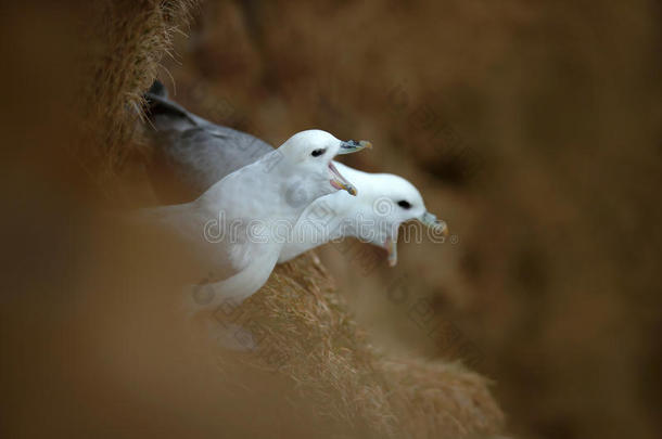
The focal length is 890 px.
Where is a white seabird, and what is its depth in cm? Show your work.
Position in the image: (234, 149)
Edges: (148, 129), (445, 235)
Apparent size = sqrt((445 - 148)^2 + (235 - 129)^2) = 315 px
True size: about 34.0 cm
Depth = focal length * true size / apparent size = 890 * 34.0 / 315 = 96.1 cm
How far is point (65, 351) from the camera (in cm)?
69.7
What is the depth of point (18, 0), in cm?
69.2
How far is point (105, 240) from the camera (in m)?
0.743
